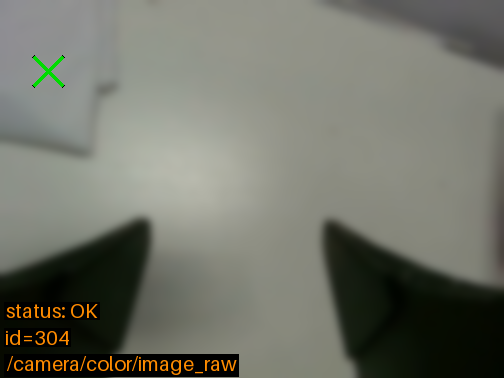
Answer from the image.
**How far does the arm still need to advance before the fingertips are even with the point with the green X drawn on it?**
20cm.

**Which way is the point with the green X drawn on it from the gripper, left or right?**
Left.

